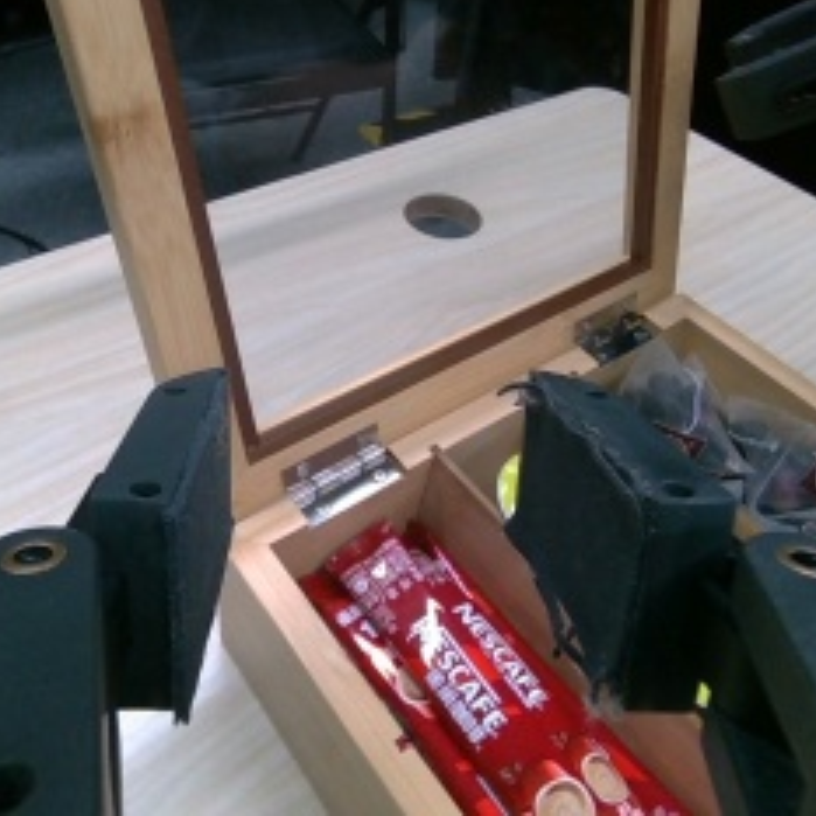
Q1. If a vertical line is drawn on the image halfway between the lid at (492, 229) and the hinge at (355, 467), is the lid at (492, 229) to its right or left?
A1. right

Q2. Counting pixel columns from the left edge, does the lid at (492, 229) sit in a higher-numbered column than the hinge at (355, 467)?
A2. yes

